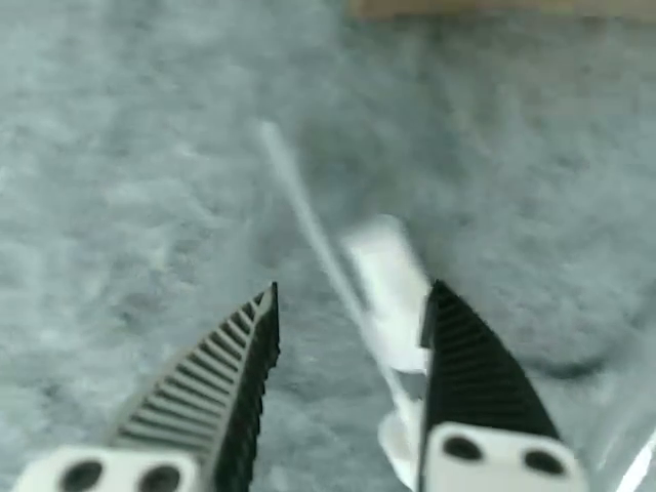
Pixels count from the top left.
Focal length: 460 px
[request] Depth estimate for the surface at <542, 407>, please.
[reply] 0.085 meters
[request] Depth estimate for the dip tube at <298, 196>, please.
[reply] 0.140 meters
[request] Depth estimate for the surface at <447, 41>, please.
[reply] 0.132 meters
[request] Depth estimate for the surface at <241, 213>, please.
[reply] 0.140 meters
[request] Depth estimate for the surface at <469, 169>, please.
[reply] 0.141 meters
